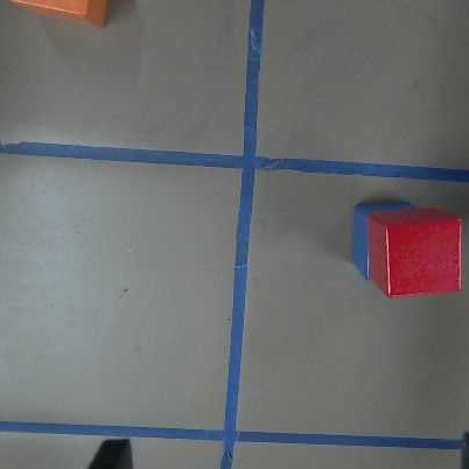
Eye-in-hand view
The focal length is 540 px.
The end effector points straight at the red block at pixel (x=415, y=243) after shifting four inches to the right and two inches up.
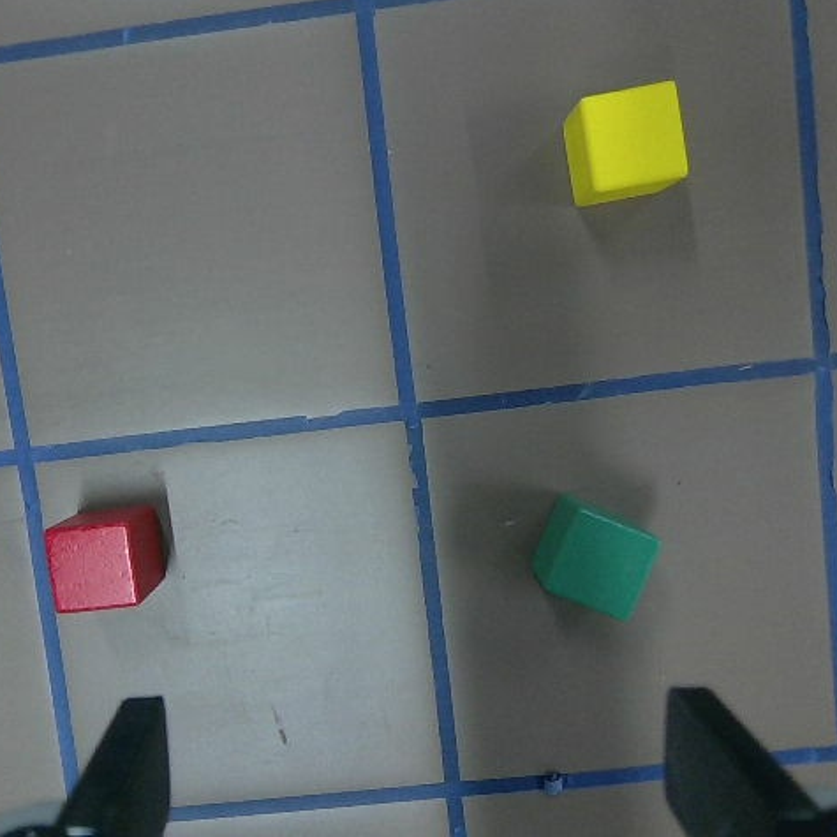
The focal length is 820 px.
The end effector points straight at the yellow cube at pixel (x=626, y=145) after shifting five inches to the right and seven inches up.
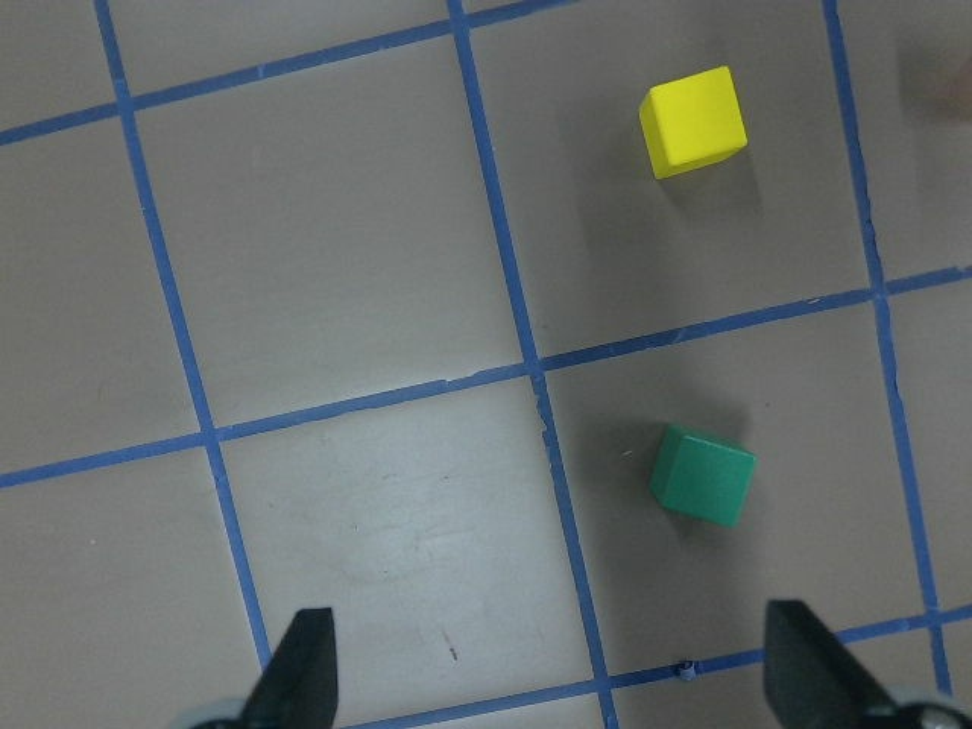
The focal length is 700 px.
The end effector points straight at the yellow cube at pixel (x=690, y=114) after shifting four inches to the right and seven inches up.
